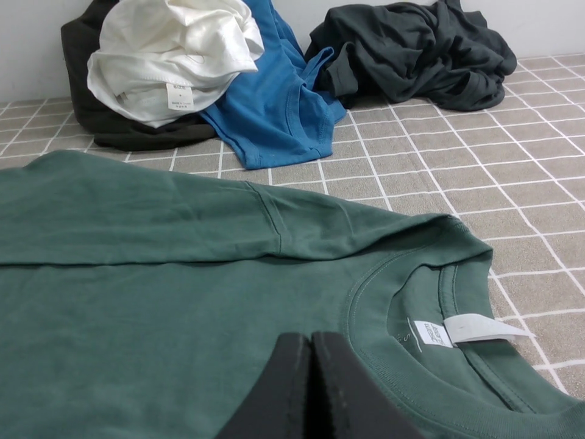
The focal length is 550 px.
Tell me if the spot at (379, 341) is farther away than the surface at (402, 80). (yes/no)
No.
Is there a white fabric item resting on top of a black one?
Yes, there is
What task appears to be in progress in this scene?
Folding or sorting clothes
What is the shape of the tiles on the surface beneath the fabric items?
Rectangular
